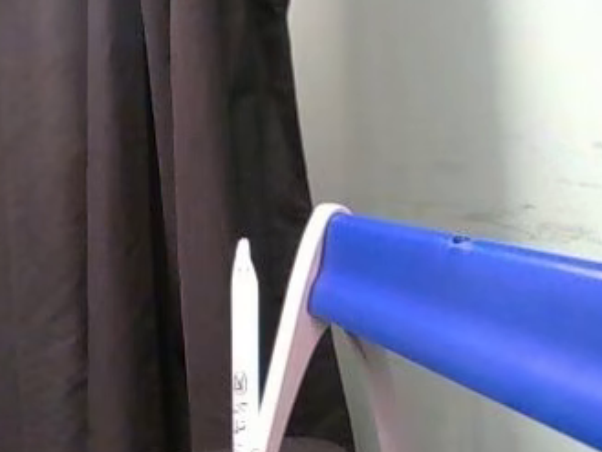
Camera-to-point at (533, 107) range in cm? Return JSON.
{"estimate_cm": 85.1}
Report the point-to-point distance between the point at (147, 269) and the point at (333, 396). [cm] Return JSON.
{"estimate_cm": 34.8}
If I'm looking through this camera, how far away is the point at (125, 317) in cm? Return JSON.
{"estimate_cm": 99.2}
i need the depth for the point at (4, 405)
[cm] Return JSON.
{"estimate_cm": 111.0}
I want to know how far the point at (333, 396) is from the camera. [cm] Return JSON.
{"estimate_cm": 110.6}
Find the depth of the point at (343, 427). [cm] Return JSON.
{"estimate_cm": 111.9}
How far away from the viewer does the point at (147, 269) sit in cm? Return JSON.
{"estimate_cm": 100.5}
